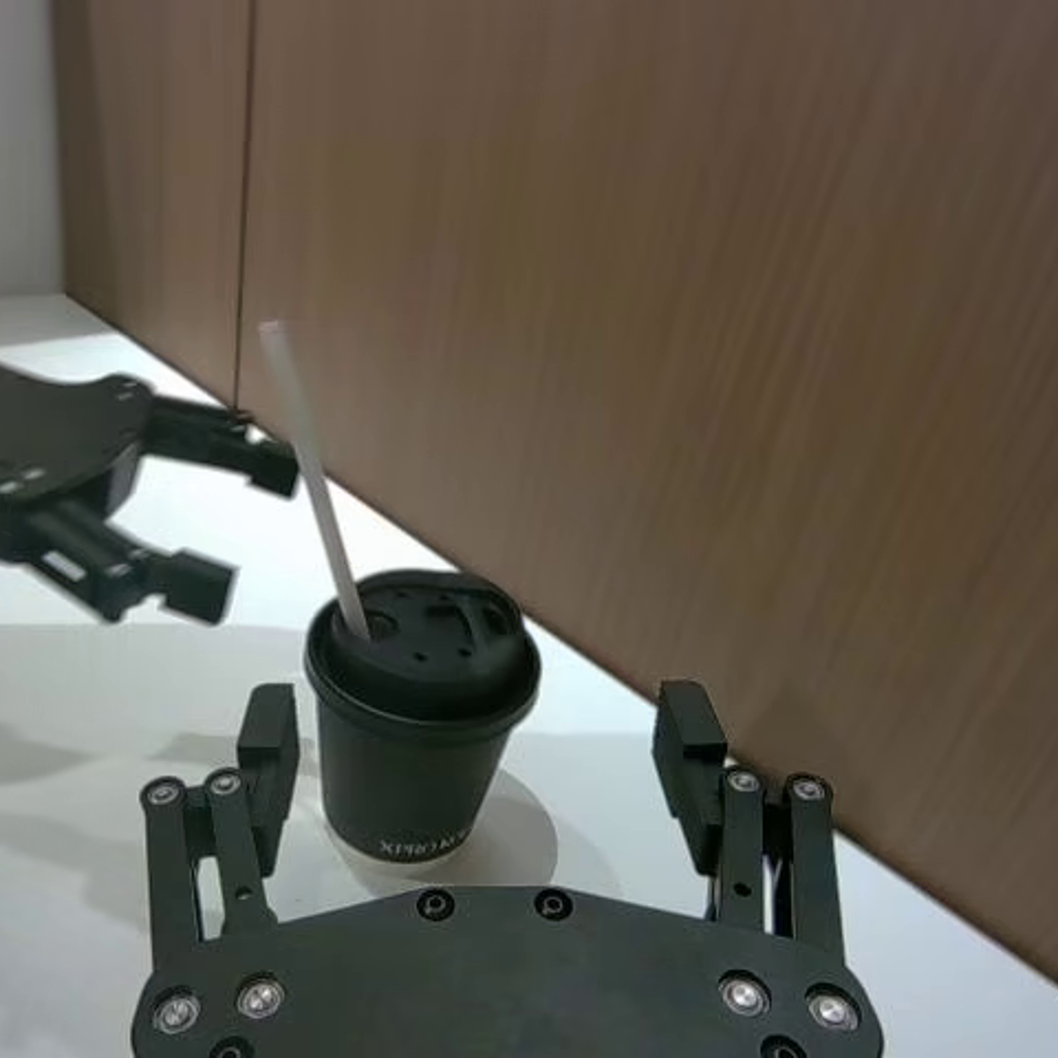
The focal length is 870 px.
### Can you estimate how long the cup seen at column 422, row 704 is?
11.6 cm end to end.

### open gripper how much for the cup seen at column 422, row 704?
Somewhere near 8.2 cm.

